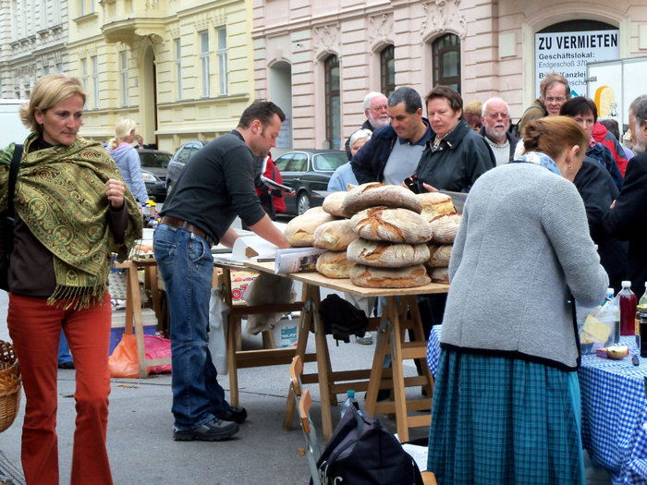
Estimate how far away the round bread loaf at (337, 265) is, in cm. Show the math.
Endpoints: (315, 265), (353, 265)
Real size ~ 19.5 cm
Size in the image = 353 - 315 = 38 px
Focal length ~ 990 px
Distance = focal length * real size / size in the image = 990 * 19.5 / 38 = 508.0 cm
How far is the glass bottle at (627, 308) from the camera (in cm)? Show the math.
Endpoints: (626, 280), (630, 335)
Real size ~ 23.4 cm
Size in the image = sqrt((630 - 626)**2 + (335 - 280)**2) = 55 px
Distance = focal length * real size / size in the image = 990 * 23.4 / 55 = 421.2 cm
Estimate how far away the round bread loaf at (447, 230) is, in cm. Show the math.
Endpoints: (429, 222), (460, 222)
Real size ~ 15.6 cm
Size in the image = 460 - 429 = 31 px
Distance = focal length * real size / size in the image = 990 * 15.6 / 31 = 498.2 cm
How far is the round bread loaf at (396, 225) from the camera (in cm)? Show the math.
Endpoints: (349, 222), (432, 229)
Real size ~ 40.1 cm
Size in the image = sqrt((432 - 349)**2 + (229 - 222)**2) = 83 px
Distance = focal length * real size / size in the image = 990 * 40.1 / 83 = 478.3 cm
